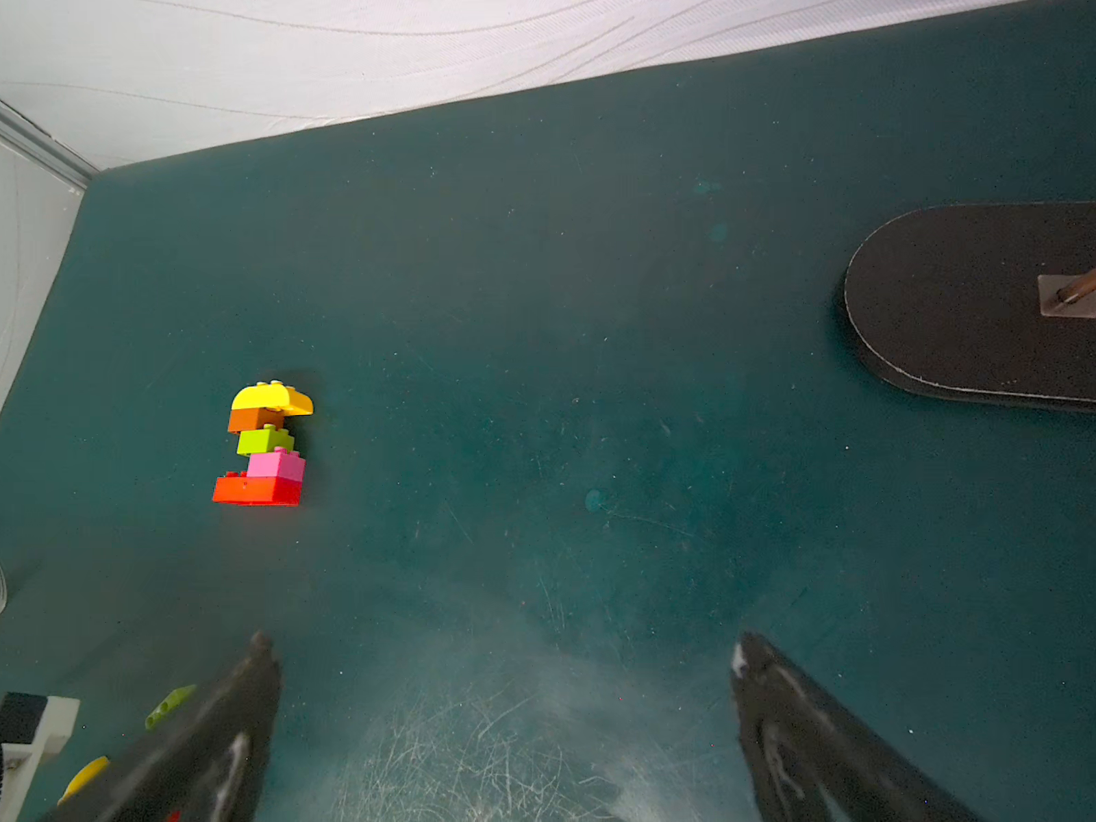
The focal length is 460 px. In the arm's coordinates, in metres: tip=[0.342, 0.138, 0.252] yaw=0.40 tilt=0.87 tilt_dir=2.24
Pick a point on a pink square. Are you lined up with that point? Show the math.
Pink square: at (281, 464)
Where the gripper would land, going straight down: (602, 619)
Gap right in the picture ≈ -0.259 m
Gap up in the picture ≈ 0.111 m
Picture right, in the arm's axes = (cos(yaw), sin(yaw)) = (cos(0.40), sin(0.40)) = (0.921, 0.389)
Picture up, in the arm's axes = (-sin(yaw), cos(yaw)) = (-0.389, 0.921)
Move = gap right × picture right + gap up × picture up = -0.259 × (0.921, 0.389) + 0.111 × (-0.389, 0.921) = (-0.282, 0.001) m
Goal = tip + move = (0.342, 0.138) + (-0.282, 0.001) = (0.060, 0.139) m
Length of the move = √((-0.282)² + 0.001²) = 0.282 m
Lined up (within 0.02 m)? 0.282 ≥ 0.02, so no
